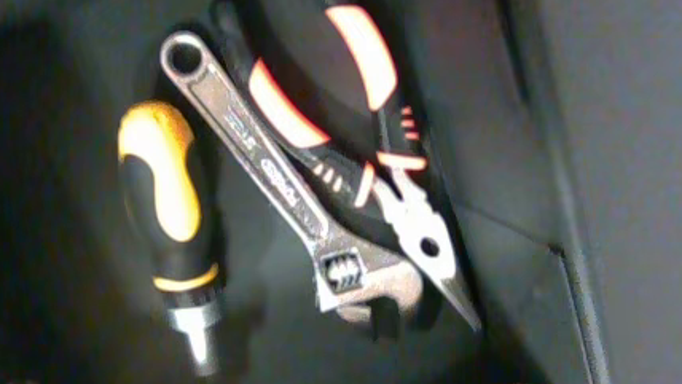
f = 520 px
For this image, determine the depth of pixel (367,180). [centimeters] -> 20
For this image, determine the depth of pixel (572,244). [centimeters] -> 15
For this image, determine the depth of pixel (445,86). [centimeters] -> 18
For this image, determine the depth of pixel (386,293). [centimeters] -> 22
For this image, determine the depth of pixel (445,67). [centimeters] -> 18
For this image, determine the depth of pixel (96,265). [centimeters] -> 20
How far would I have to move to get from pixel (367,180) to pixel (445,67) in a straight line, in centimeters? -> 5
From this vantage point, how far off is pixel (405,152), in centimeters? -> 20
